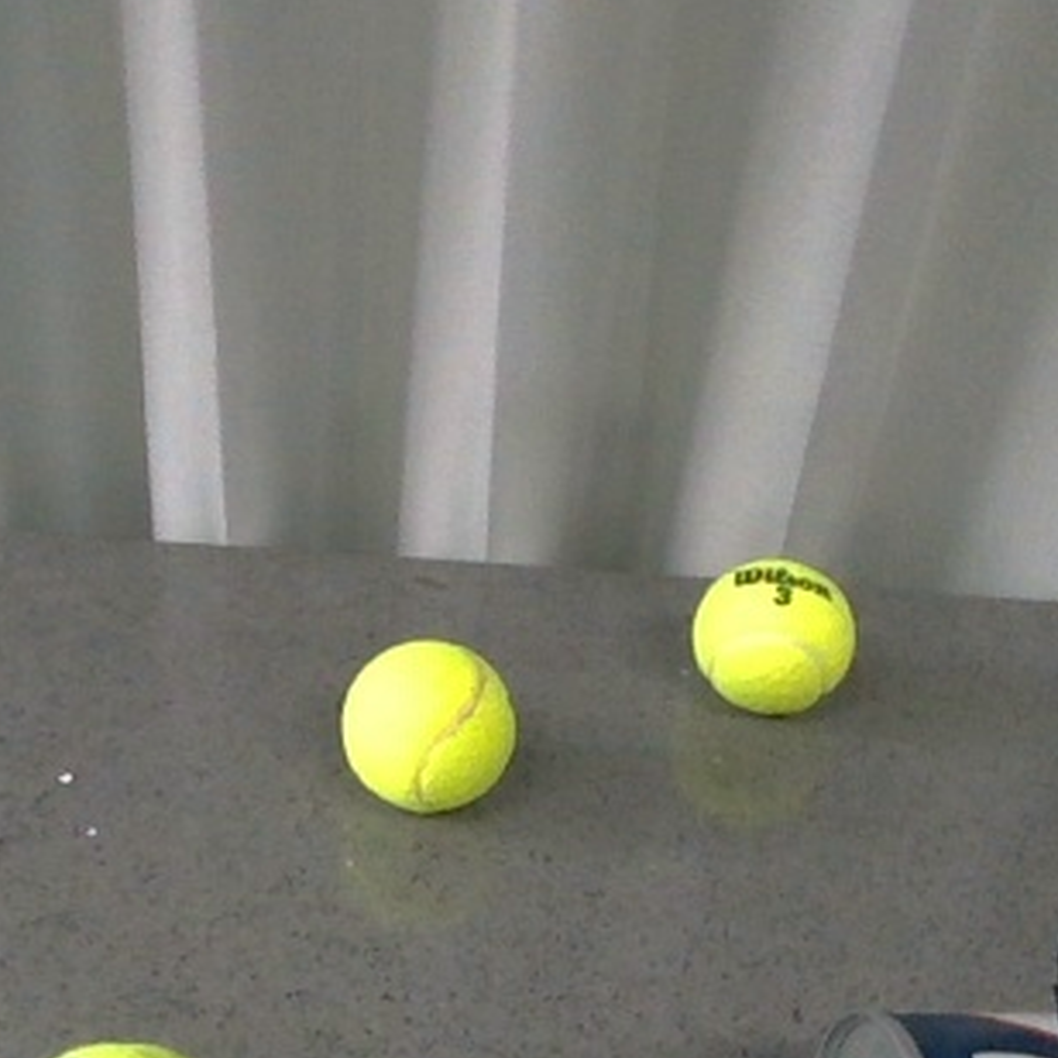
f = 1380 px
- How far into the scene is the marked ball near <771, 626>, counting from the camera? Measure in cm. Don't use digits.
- Fifty-nine centimetres
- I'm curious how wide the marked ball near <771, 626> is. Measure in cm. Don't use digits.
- Seven centimetres
